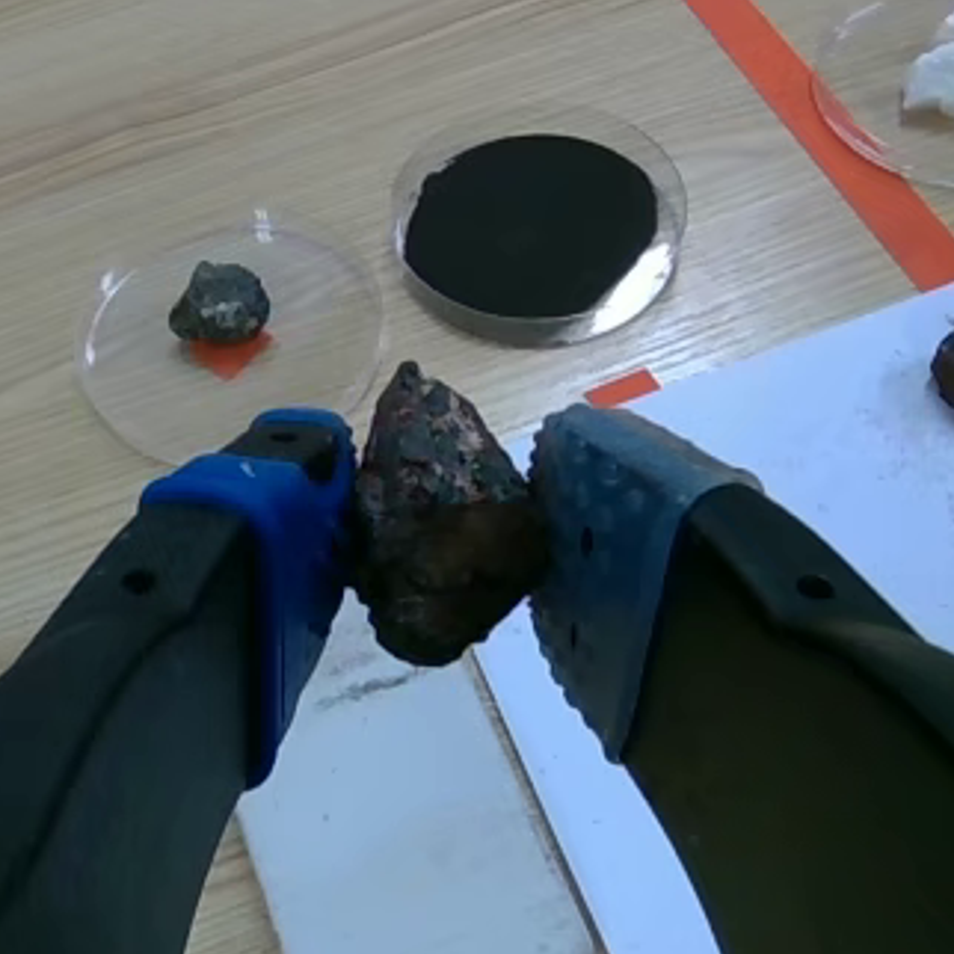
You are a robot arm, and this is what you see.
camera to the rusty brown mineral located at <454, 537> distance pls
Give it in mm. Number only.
136
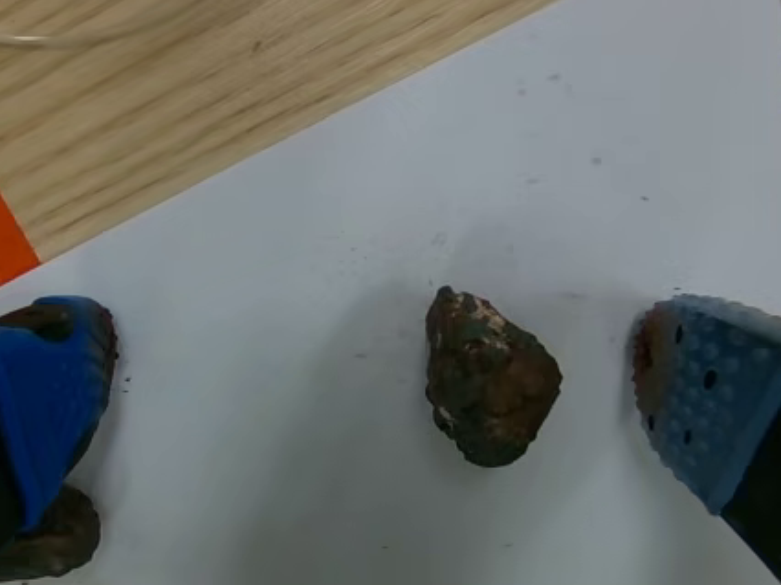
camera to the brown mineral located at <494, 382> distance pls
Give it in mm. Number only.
100
